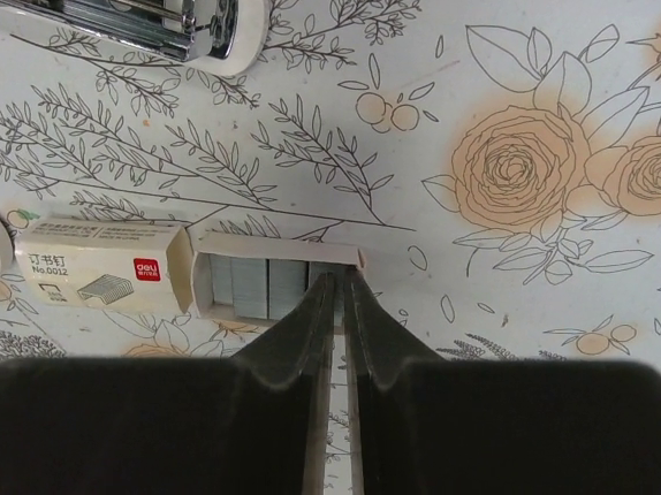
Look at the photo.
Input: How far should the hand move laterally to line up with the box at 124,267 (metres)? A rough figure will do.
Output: 0.07 left
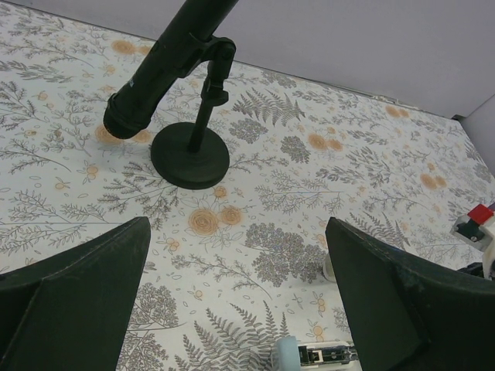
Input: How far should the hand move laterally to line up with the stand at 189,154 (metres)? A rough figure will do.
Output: 0.07 left
